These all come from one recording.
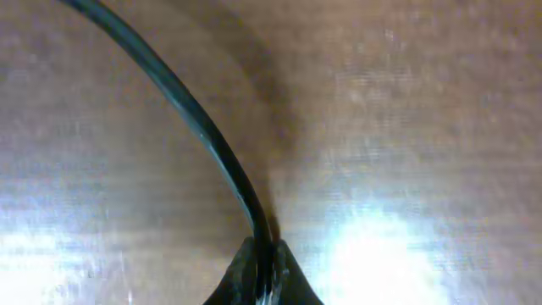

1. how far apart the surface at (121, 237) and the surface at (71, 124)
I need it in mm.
About 43 millimeters
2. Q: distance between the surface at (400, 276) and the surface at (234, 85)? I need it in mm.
About 91 millimeters
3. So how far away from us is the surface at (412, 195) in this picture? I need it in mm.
About 94 millimeters
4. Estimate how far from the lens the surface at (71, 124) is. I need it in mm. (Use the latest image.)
About 90 millimeters
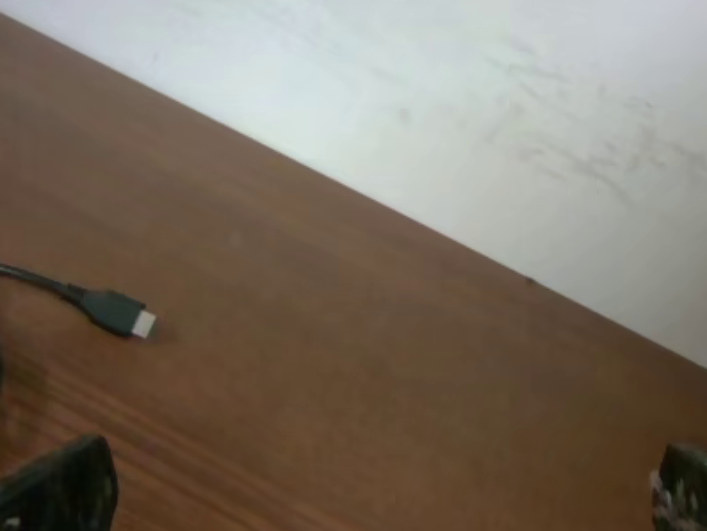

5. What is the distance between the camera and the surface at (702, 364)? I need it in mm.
About 624 millimeters
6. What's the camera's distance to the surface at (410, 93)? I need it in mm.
About 580 millimeters
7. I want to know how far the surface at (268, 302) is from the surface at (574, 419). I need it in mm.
About 253 millimeters
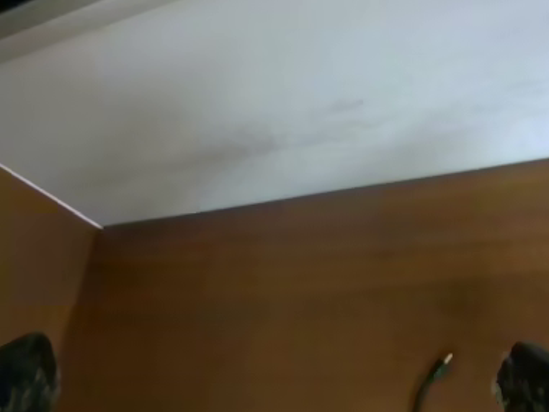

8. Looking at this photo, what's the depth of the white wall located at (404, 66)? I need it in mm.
About 482 millimeters
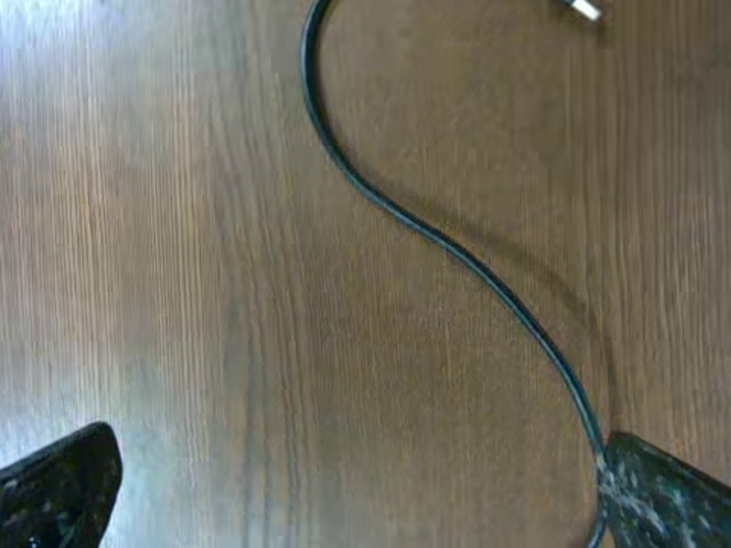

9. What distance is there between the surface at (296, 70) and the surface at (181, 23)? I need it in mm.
About 62 millimeters
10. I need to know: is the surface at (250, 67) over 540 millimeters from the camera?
No
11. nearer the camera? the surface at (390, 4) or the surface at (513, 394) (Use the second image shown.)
The surface at (513, 394)
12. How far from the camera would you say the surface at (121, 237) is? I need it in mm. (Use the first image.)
About 99 millimeters
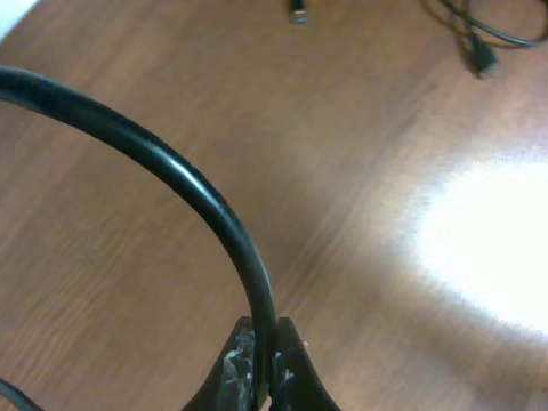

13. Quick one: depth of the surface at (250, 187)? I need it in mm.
About 379 millimeters
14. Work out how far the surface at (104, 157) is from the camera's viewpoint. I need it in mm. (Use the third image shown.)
About 684 millimeters
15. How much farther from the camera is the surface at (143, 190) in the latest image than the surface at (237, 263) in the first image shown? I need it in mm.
300 millimeters
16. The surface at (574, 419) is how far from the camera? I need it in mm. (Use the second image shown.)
About 444 millimeters
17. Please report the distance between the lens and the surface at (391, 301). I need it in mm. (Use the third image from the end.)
About 583 millimeters
